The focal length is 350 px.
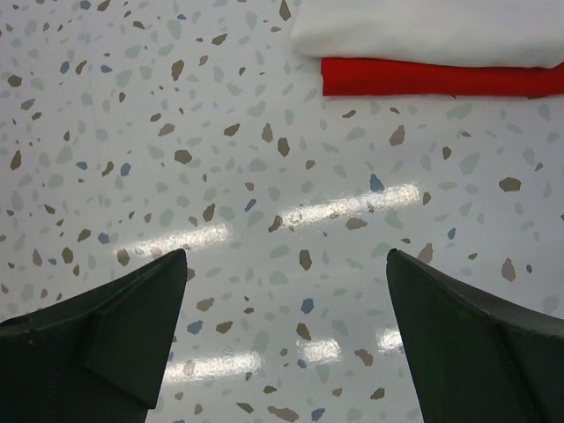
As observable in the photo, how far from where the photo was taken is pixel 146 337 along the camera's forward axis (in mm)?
107

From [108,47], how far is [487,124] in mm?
432

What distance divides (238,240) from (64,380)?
0.30m

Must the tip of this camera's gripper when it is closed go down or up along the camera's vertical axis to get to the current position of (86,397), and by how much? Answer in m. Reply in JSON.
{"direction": "down", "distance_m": 0.022}

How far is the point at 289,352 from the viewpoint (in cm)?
34.5

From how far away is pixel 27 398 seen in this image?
62 mm

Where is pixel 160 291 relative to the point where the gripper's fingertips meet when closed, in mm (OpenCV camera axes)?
(-43, 8, -31)

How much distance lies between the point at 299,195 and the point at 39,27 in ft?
1.30

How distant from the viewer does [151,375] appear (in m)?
0.11

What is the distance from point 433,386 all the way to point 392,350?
0.810 feet

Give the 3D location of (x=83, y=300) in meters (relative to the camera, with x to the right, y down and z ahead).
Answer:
(-0.054, 0.022, 0.090)

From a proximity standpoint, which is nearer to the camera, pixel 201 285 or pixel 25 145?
pixel 201 285

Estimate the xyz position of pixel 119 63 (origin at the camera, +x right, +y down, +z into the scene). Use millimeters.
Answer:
(-201, -183, 407)

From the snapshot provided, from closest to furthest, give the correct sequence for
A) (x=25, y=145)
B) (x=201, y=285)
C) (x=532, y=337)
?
(x=532, y=337) < (x=201, y=285) < (x=25, y=145)

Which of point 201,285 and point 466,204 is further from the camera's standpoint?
point 201,285

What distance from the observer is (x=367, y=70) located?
32.6 centimetres

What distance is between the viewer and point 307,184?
357 mm

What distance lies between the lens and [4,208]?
41.5 cm

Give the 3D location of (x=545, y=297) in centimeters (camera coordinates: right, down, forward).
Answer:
(23.3, 7.3, 31.2)

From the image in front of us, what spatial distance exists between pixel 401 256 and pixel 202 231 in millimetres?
275

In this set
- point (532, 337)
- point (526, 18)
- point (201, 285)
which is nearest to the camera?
point (532, 337)

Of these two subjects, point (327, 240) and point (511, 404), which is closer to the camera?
point (511, 404)

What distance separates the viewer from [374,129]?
0.35 meters

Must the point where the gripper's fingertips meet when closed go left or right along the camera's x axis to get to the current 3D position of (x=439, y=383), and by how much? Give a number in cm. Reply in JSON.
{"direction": "right", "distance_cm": 4.4}

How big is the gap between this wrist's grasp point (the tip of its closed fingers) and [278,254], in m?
0.21

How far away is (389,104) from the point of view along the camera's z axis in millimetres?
351
